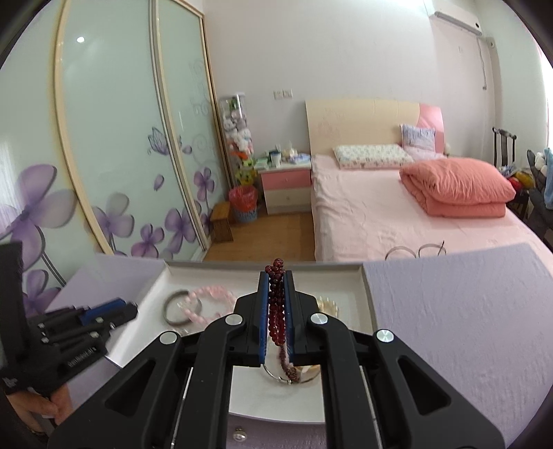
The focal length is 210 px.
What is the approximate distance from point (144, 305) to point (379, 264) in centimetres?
38.1

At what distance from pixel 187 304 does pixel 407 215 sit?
1.069 meters

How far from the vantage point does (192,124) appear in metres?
1.498

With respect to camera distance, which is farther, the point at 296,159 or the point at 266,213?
the point at 266,213

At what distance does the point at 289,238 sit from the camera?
5.517 feet

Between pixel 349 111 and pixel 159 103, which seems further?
pixel 349 111

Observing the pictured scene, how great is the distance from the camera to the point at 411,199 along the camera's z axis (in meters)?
1.079

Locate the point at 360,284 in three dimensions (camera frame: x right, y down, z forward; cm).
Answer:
(11.5, 8.3, 26.9)

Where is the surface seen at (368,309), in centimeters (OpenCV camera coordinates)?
(11.0, 10.2, 22.3)

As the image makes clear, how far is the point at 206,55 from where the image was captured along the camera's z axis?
1561 millimetres

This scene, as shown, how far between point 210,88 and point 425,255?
7.194 feet

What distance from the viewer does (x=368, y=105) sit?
5.423 feet

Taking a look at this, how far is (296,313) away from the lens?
0.279 ft

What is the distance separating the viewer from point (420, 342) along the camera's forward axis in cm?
18.2

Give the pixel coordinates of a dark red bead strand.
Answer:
(276, 304)

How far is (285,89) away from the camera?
174.7 centimetres

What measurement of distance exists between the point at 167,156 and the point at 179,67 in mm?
787
